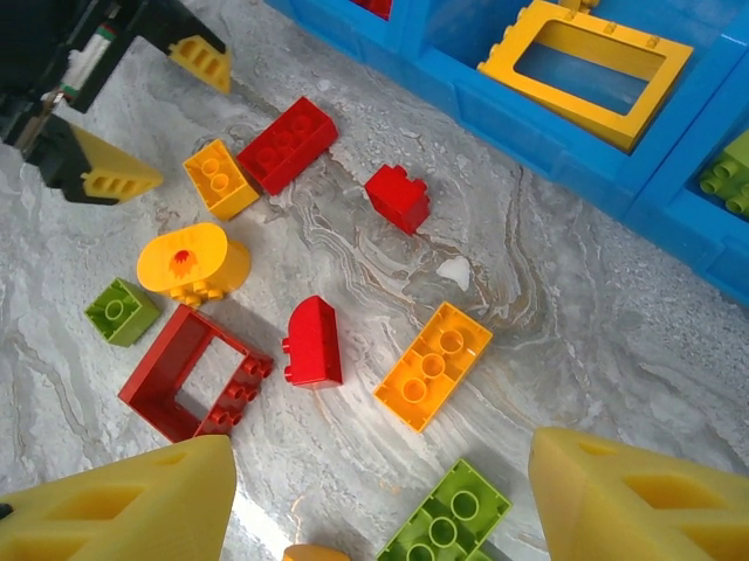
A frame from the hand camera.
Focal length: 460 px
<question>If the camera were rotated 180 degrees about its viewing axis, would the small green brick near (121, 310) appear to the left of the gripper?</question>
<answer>no</answer>
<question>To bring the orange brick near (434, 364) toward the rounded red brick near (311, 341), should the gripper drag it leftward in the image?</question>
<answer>yes</answer>
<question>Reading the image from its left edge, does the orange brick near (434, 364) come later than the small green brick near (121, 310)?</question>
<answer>yes</answer>
